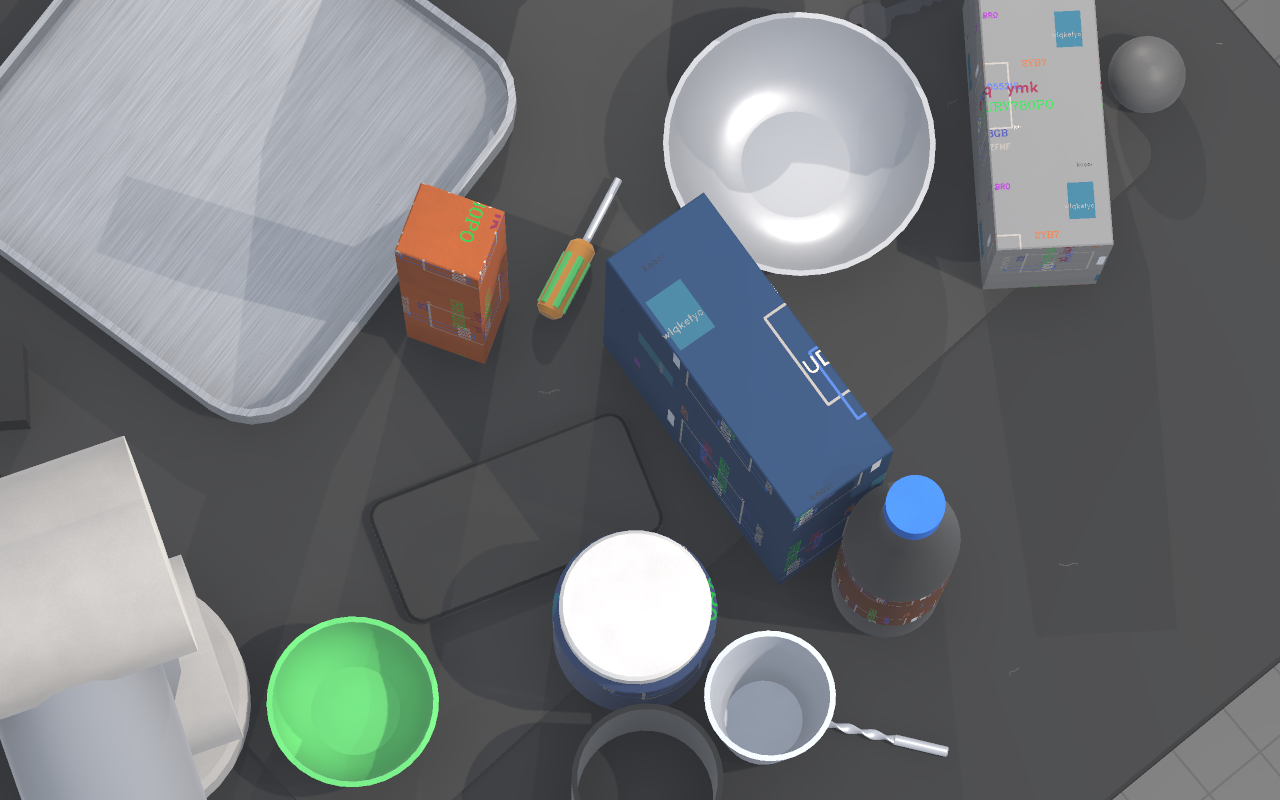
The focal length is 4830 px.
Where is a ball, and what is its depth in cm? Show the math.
Position in the image: (1146, 74)
Opposite edges: (1130, 40), (1164, 108)
Apparent span = √((1164 - 1130)² + (108 - 40)²) = 76 px
True span ≈ 4.2 cm
Distance = focal length · true span / apparent span = 4830 · 4.2 / 76 = 266.9 cm
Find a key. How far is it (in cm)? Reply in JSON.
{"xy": [883, 16], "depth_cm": 270.5}
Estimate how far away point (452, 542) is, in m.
2.635
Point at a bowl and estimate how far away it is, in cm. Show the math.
Position in the image: (352, 701)
Opposite edges: (267, 702), (438, 702)
Apparent span = 438 - 267 = 171 px
True span ≈ 9.2 cm
Distance = focal length · true span / apparent span = 4830 · 9.2 / 171 = 259.9 cm
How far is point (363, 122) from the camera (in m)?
2.689
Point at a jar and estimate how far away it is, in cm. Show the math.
Position in the image: (634, 620)
Opposite edges: (635, 530), (635, 704)
Apparent span = 704 - 530 = 174 px
True span ≈ 9.4 cm
Distance = focal length · true span / apparent span = 4830 · 9.4 / 174 = 260.9 cm
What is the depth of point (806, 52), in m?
2.679
